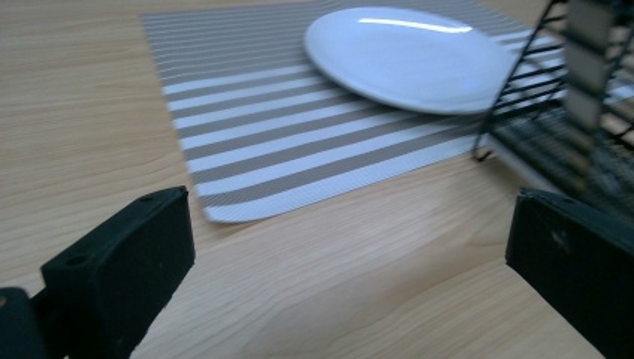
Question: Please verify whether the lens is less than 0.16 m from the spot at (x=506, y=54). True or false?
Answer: False

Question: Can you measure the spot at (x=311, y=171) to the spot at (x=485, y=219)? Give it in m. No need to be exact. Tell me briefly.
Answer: Around 0.11 m.

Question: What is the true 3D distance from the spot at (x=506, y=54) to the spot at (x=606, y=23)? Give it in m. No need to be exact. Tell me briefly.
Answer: Looks like 0.20 m.

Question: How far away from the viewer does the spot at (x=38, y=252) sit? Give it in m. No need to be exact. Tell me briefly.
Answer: The camera is 0.15 m from the spot at (x=38, y=252).

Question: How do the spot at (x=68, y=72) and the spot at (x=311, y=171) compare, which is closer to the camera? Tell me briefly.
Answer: The spot at (x=311, y=171) is nearer the lens.

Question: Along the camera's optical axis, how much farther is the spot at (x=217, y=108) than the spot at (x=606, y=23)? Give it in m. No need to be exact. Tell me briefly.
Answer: The gap is 0.10 m.

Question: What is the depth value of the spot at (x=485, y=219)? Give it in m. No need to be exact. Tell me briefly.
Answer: It's about 0.19 m away.

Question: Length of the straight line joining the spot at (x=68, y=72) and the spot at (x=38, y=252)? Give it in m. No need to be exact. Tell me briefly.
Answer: About 0.17 m, straight-line.

